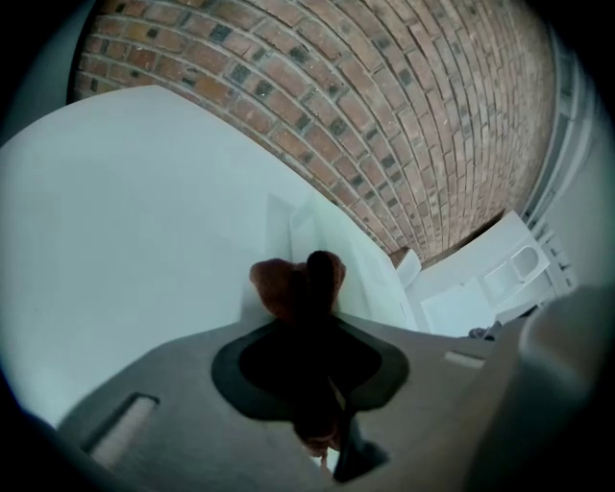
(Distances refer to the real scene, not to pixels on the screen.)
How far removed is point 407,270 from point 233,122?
3.955 ft

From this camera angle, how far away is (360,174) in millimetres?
430

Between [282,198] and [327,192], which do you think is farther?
[327,192]

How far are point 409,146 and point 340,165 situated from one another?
9.47 inches

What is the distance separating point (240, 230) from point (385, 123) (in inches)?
17.83

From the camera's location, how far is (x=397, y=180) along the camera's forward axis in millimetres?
452

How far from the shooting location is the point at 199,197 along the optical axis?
0.439ft

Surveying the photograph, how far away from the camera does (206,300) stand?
95mm

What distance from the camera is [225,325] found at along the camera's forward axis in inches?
3.77

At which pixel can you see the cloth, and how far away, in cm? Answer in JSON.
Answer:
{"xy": [293, 283], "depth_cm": 9.3}

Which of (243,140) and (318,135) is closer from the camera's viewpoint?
(243,140)

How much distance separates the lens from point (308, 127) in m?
0.31

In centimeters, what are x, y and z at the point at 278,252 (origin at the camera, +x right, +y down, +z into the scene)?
(-3.7, 1.3, 18.2)

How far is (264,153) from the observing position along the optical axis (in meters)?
0.32

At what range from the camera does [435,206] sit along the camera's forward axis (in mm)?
567

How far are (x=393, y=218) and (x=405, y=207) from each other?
78mm

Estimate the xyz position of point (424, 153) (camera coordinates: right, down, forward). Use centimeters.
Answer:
(39.6, -30.4, 36.7)

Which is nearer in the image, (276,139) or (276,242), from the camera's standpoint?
(276,242)
